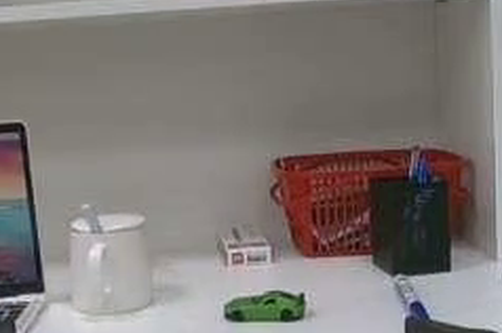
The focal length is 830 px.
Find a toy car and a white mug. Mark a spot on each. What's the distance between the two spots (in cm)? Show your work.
Toy car: at (277, 306), depth ≈ 83.0 cm
White mug: at (108, 262), depth ≈ 88.5 cm
Difference across the image ≈ 17.7 cm
Depth difference = 88.5 - 83.0 = 5.5 cm
Total distance = √(difference across the image² + depth difference²) = √(17.7² + 5.5²) = 18.5 cm
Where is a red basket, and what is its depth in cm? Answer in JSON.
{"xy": [319, 190], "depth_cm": 105.4}
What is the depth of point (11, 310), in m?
0.898
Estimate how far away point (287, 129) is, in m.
1.224
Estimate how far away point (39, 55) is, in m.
1.225
